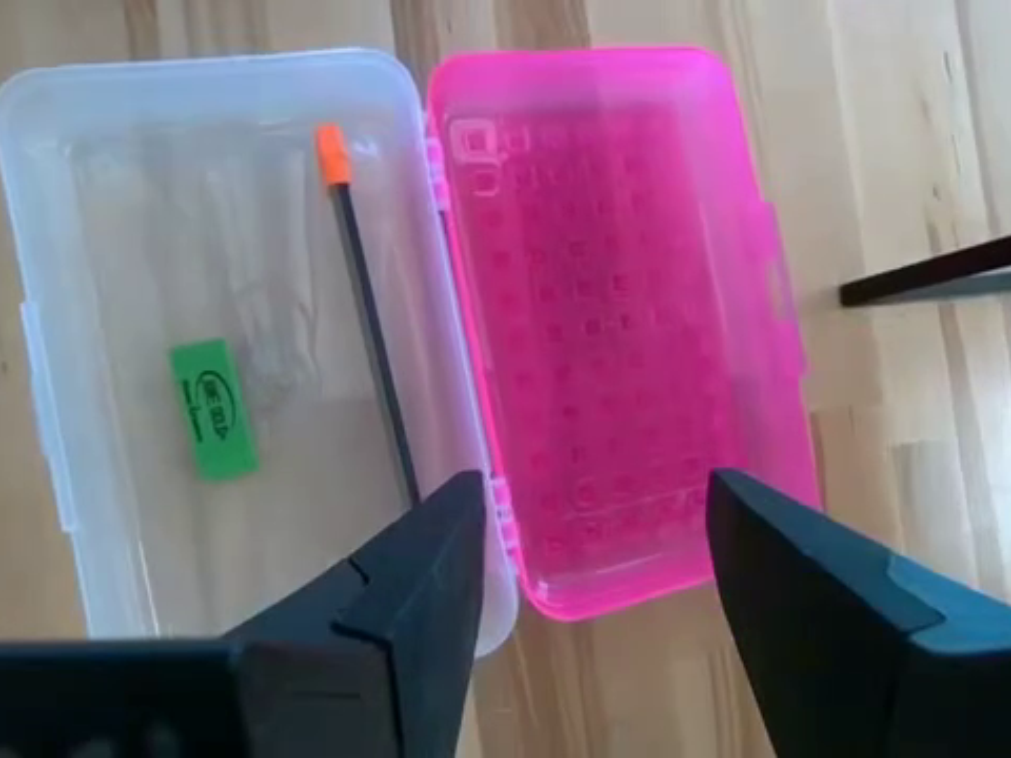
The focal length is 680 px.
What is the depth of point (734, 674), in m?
0.307
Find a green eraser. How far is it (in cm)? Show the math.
Pixel: (203, 358)
Endpoints: (198, 343), (231, 476)
Span in pixels = √((231 - 198)² + (476 - 343)²) = 137 px
True span ≈ 4.9 cm
Depth = focal length × true span / span in pixels = 680 × 4.9 / 137 = 24.3 cm
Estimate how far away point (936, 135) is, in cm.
36.5
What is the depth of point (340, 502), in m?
0.259
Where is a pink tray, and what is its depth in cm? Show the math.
Pixel: (639, 358)
Endpoints: (576, 53), (683, 586)
Span in pixels = √((683 - 576)² + (586 - 53)²) = 544 px
True span ≈ 22.1 cm
Depth = focal length × true span / span in pixels = 680 × 22.1 / 544 = 27.6 cm
